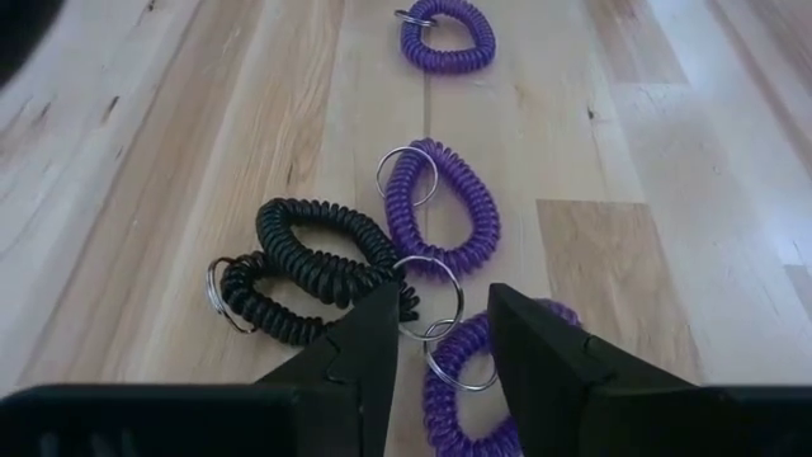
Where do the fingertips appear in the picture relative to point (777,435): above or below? above
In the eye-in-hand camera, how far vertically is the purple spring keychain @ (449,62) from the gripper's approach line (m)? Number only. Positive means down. -0.065
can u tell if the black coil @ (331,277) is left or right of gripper left
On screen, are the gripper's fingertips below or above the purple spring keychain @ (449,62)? below
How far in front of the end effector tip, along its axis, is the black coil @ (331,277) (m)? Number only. 0.013
